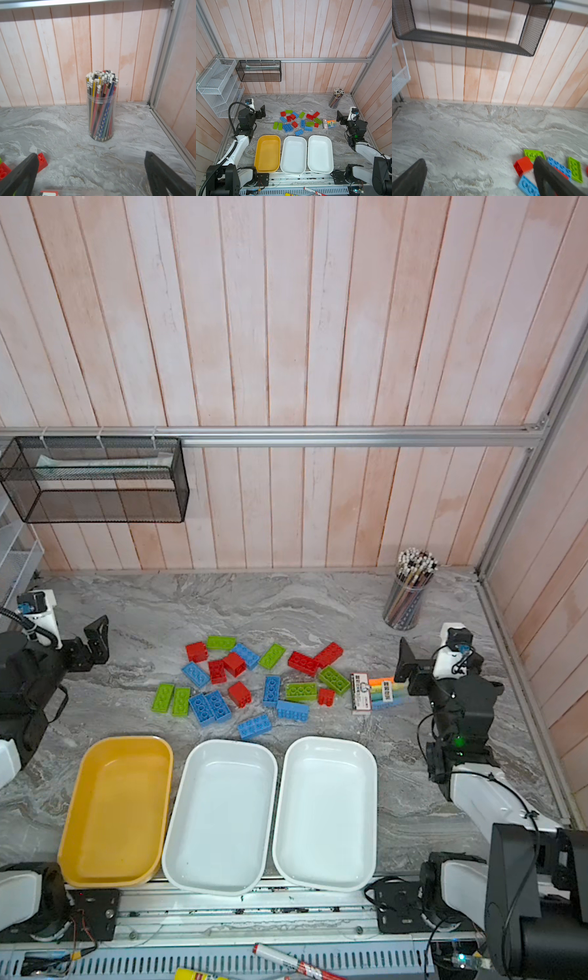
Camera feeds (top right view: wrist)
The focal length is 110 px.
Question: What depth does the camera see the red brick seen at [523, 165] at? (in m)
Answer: 0.304 m.

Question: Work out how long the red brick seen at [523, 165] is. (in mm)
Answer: 50 mm.

